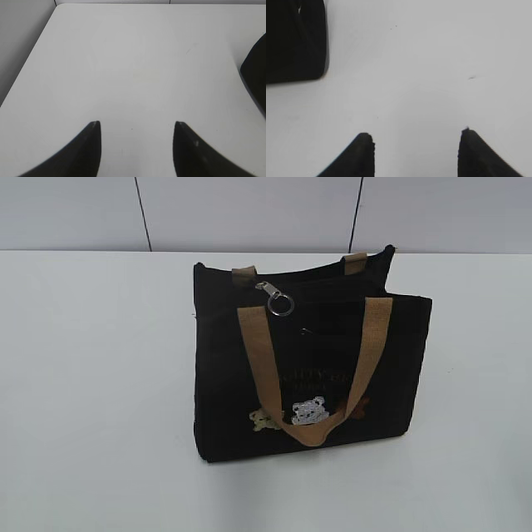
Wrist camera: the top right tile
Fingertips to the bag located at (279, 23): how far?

269 millimeters

